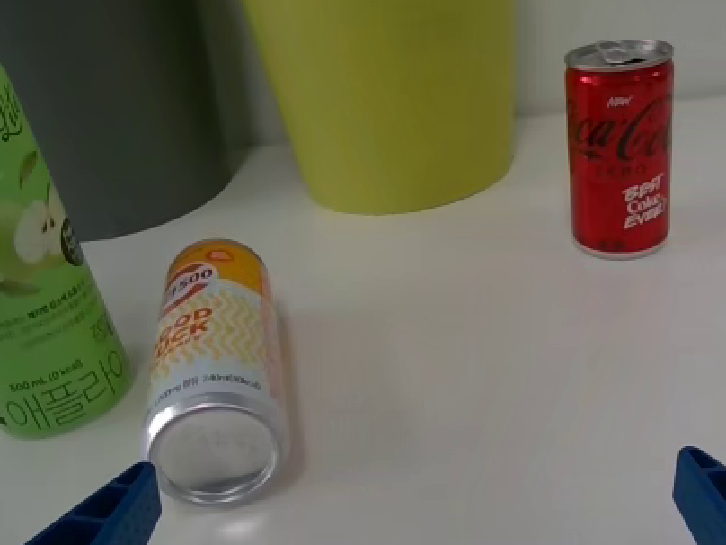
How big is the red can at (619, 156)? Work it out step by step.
Real span ≈ 11.2 cm
Endpoints: (619, 40), (619, 258)
Span in pixels = 258 − 40 = 218 px
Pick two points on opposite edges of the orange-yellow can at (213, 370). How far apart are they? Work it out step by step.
Real span ≈ 4.9 cm
Endpoints: (151, 370), (281, 370)
Span in pixels = 281 − 151 = 130 px
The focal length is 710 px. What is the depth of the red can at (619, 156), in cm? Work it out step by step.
Depth = focal length × real span ÷ span in pixels = 710 × 11.2 ÷ 218 = 36.5 cm
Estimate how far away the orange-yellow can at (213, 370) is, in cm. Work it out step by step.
Depth = focal length × real span ÷ span in pixels = 710 × 4.9 ÷ 130 = 26.8 cm
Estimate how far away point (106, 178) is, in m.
0.48
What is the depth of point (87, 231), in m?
0.50
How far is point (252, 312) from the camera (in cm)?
30.2
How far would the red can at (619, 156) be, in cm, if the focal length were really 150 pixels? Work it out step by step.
Depth = focal length × real span ÷ span in pixels = 150 × 11.2 ÷ 218 = 7.7 cm
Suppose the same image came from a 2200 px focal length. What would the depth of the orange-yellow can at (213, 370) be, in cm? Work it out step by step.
Depth = focal length × real span ÷ span in pixels = 2200 × 4.9 ÷ 130 = 82.9 cm
